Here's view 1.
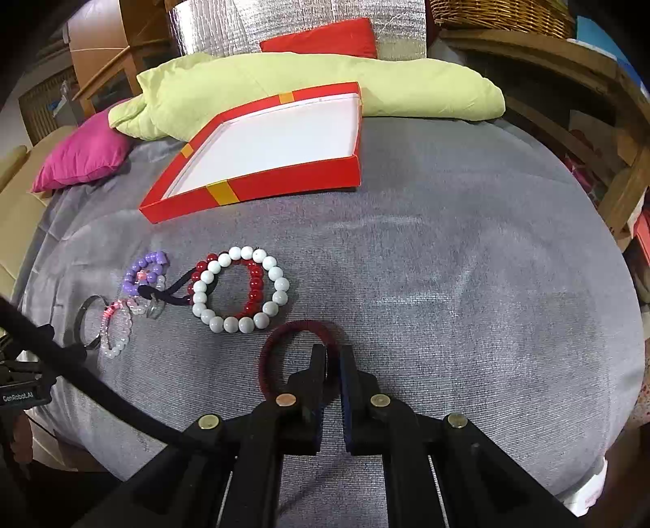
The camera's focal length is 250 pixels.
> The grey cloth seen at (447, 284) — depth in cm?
The camera is 14.9cm from the grey cloth seen at (447, 284).
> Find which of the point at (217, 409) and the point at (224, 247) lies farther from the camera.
The point at (224, 247).
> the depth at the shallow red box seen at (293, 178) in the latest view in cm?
Roughly 19.7cm.
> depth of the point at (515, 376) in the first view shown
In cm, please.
Looks like 11.2cm.
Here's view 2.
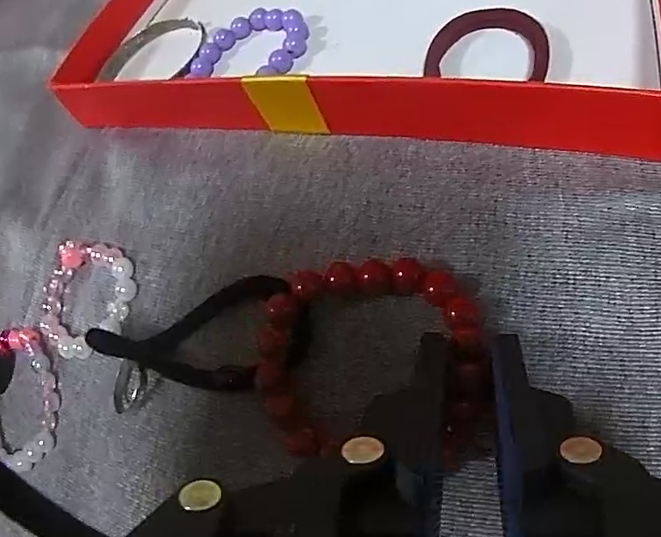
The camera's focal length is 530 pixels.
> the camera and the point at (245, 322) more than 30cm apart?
nope
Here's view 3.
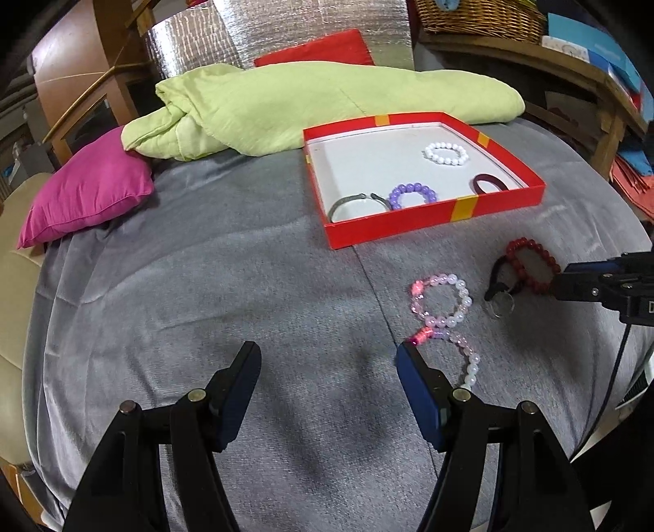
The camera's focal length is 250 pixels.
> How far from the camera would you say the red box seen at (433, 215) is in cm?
The red box seen at (433, 215) sits about 20.8cm away.
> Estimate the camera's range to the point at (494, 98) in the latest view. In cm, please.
The camera is 33.0cm from the point at (494, 98) in the latest view.
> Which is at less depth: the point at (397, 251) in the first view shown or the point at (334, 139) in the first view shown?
The point at (397, 251) in the first view shown is closer.
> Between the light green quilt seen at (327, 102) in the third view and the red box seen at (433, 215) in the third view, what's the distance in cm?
The distance is about 30.2cm.
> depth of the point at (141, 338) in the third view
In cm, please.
About 20.7cm from the camera.
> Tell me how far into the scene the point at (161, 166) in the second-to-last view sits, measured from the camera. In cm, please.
The depth is 20.0cm.
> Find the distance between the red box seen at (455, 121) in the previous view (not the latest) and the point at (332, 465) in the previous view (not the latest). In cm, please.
Straight line: 11.2cm.
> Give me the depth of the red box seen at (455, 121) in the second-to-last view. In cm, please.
About 15.4cm.
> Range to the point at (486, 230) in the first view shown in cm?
Roughly 17.2cm.
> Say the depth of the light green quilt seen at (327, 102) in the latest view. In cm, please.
Approximately 35.3cm.
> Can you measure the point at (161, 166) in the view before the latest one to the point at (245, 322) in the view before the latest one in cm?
Around 8.2cm.
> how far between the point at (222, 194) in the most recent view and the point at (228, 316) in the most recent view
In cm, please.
Around 23.2cm.
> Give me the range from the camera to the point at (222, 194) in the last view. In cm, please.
34.7cm or so.
